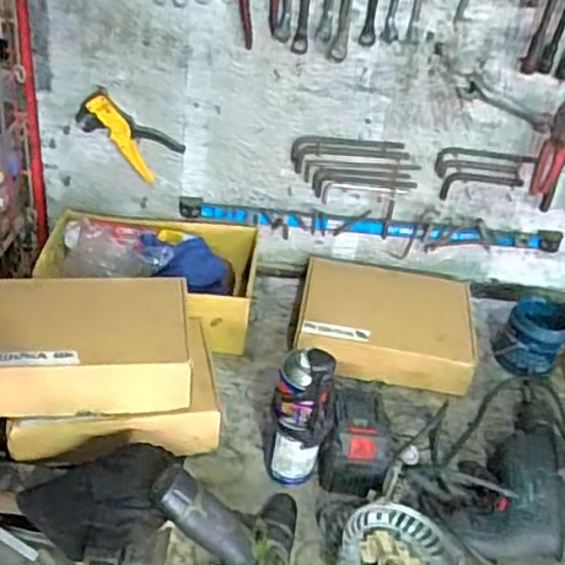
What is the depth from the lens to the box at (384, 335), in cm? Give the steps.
Edge pixels: (296, 313), (478, 343)
True size parallel to the image plane ≈ 29.7 cm
Size in pixels = sqrt((478 - 296)^2 + (343 - 313)^2) = 184 px
Focal length ≈ 700 px
Depth = focal length * true size / size in pixels = 700 * 29.7 / 184 = 113.0 cm
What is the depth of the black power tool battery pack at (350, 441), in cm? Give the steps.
Edge pixels: (369, 390), (347, 495)
True size parallel to the image plane ≈ 13.9 cm
Size in pixels = sqrt((369 - 347)^2 + (495 - 390)^2) = 107 px
Depth = focal length * true size / size in pixels = 700 * 13.9 / 107 = 90.9 cm
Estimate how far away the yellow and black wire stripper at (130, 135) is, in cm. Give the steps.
Edge pixels: (98, 87), (179, 154)
True size parallel to the image plane ≈ 17.0 cm
Size in pixels = sqrt((179 - 98)^2 + (154 - 87)^2) = 105 px
Depth = focal length * true size / size in pixels = 700 * 17.0 / 105 = 113.3 cm
